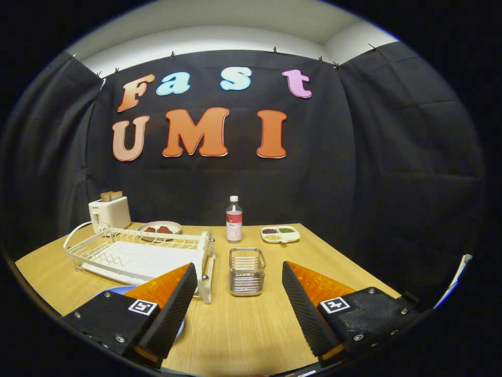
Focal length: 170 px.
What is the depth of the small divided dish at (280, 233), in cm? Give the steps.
True size ≈ 15.9 cm
Edge pixels: (260, 234), (300, 234)
Apparent size = 300 - 260 = 40 px
Distance from the camera = focal length × true size / apparent size = 170 × 15.9 / 40 = 67.6 cm
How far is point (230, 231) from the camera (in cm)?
60.7
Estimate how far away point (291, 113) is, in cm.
79.9
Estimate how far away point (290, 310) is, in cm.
24.6
